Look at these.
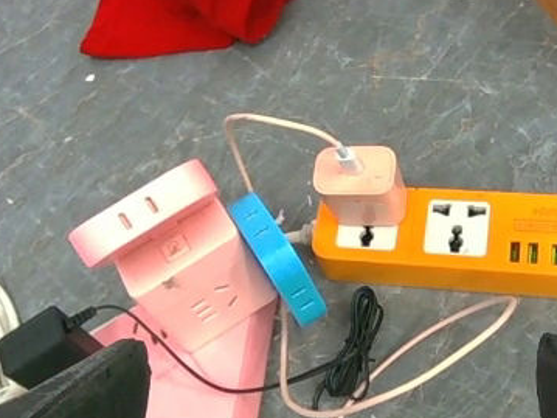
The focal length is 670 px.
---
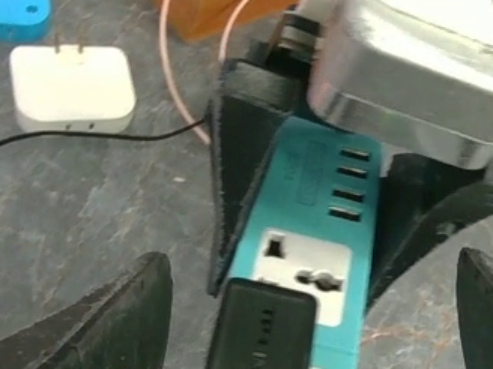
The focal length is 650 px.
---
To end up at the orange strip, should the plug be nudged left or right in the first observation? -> Right.
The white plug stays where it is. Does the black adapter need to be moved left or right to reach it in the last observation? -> Left.
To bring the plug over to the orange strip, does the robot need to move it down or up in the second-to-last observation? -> Down.
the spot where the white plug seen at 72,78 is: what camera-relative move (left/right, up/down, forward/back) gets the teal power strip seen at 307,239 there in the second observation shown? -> Left 13.6 centimetres, then up 8.1 centimetres, then forward 12.9 centimetres.
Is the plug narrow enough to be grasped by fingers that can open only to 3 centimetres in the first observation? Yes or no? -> No.
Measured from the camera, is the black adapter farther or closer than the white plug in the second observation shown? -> Closer.
